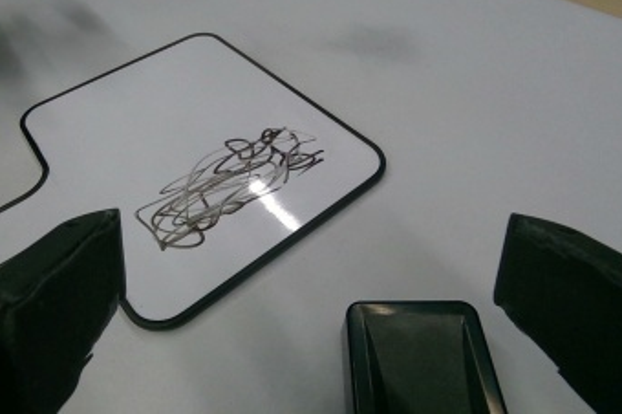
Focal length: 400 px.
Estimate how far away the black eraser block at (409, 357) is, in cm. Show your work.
Real span ≈ 4.8 cm
Edges: (350, 357), (489, 357)
Span in pixels = 489 − 350 = 139 px
Distance from the camera = focal length × real span ÷ span in pixels = 400 × 4.8 ÷ 139 = 13.8 cm
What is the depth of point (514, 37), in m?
0.30
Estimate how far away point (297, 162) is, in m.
0.23
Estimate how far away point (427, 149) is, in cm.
23.6
